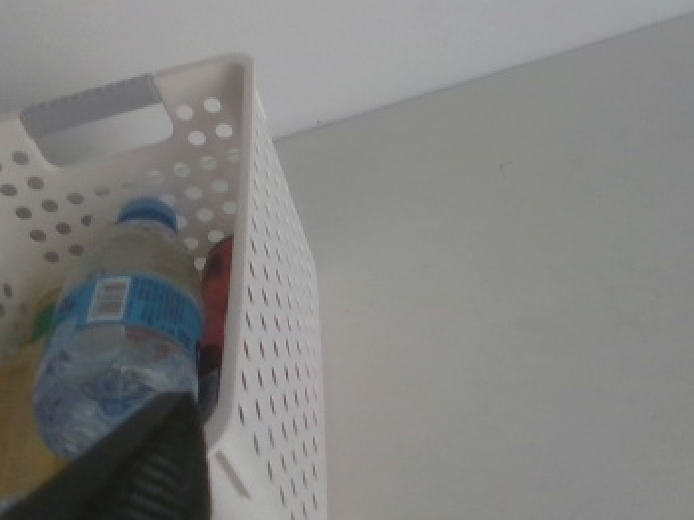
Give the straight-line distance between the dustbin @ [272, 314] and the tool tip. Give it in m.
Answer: Around 0.272 meters.
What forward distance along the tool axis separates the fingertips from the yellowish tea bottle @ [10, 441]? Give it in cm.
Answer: Around 26.5 centimeters.
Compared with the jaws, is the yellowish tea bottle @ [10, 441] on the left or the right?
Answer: Left.
